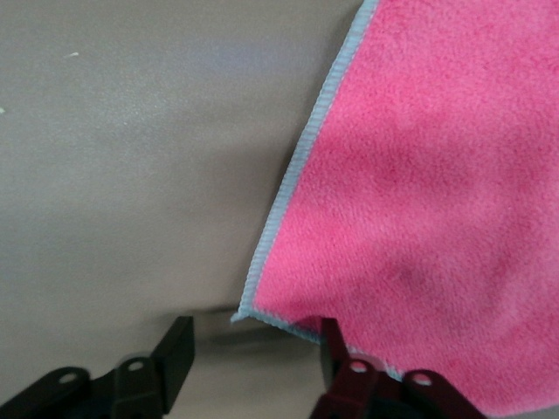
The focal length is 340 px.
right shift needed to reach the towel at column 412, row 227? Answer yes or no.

Yes

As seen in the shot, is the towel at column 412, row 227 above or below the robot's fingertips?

Above

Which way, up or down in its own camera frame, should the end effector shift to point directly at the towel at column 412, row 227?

Up

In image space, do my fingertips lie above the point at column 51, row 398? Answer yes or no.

Yes

